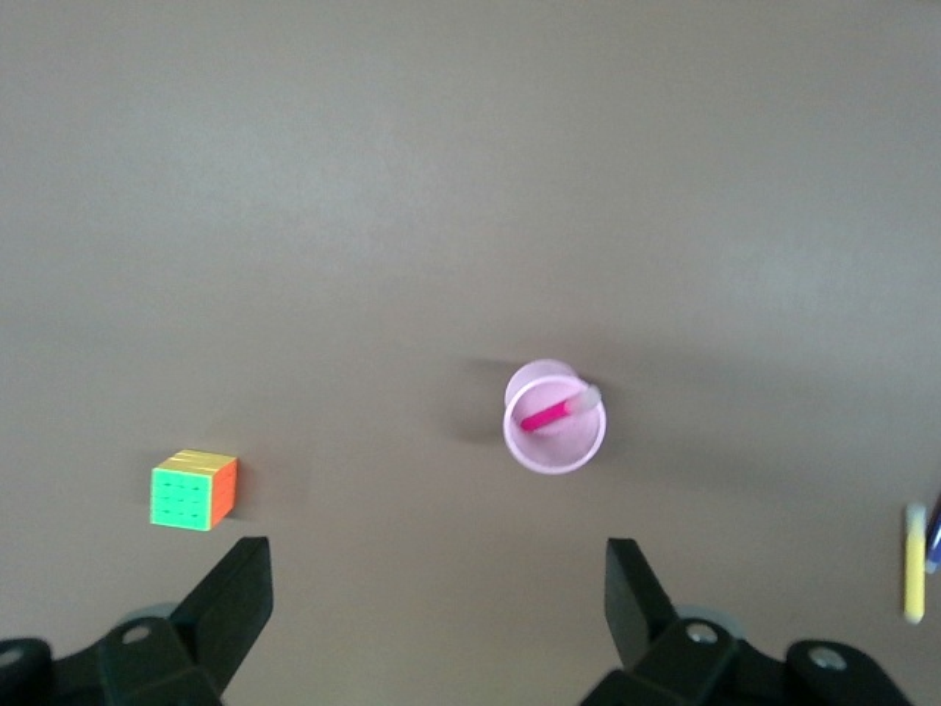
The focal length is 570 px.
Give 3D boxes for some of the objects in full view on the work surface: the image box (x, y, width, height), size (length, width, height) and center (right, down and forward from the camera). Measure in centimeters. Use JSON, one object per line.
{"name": "rubik's cube", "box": [150, 450, 88, 81], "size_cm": [7.2, 6.7, 5.8], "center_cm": [-28.4, 14.0, 59.8]}

